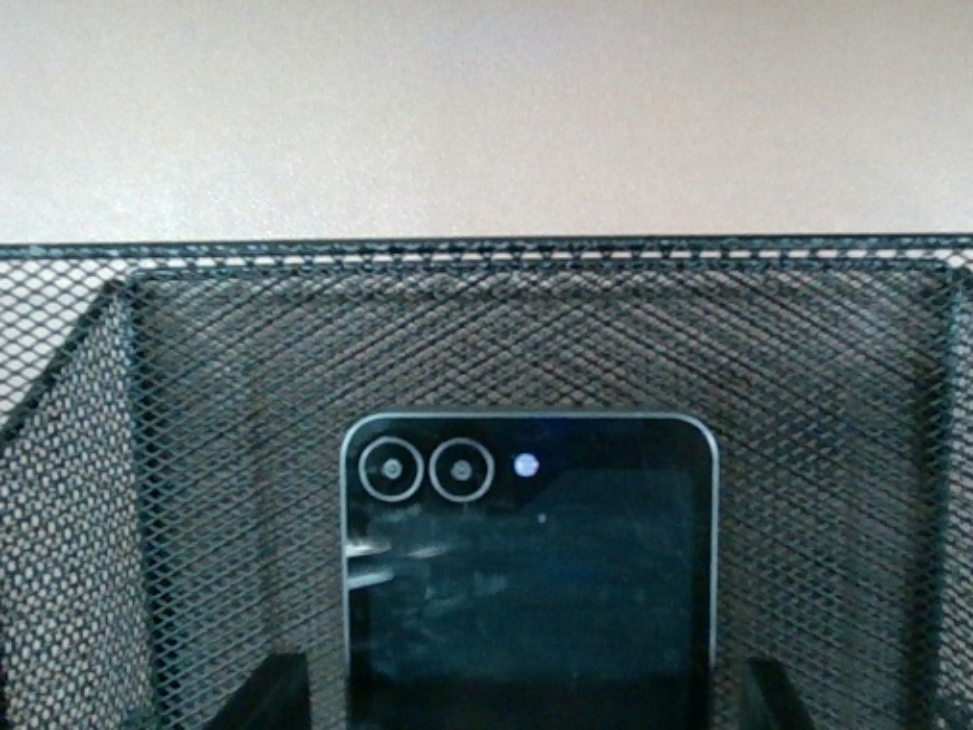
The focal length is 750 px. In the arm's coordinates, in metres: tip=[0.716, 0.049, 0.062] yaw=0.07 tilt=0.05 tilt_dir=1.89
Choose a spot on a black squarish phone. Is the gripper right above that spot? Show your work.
Black squarish phone: pixel (528, 613)
Spot straight below the gripper: (531, 676)
Offset right in the picture ≈ 0.001 m
Offset up in the picture ≈ 0.021 m
Picture right, in the arm's axes = (cos(yaw), sin(yaw)) = (cos(0.07), sin(0.07)) = (0.998, 0.070)
Picture up, in the arm's axes = (-sin(yaw), cos(yaw)) = (-0.070, 0.998)
Move = offset right × picture right + offset up × picture up = 0.001 × (0.998, 0.070) + 0.021 × (-0.070, 0.998) = (0.000, 0.021) m
New position = tip + move = (0.716, 0.049) + (0.000, 0.021) = (0.716, 0.070) m
Length of the move = √(0.000² + 0.021²) = 0.021 m
Lined up (within 0.02 m)? 0.021 ≥ 0.02, so no
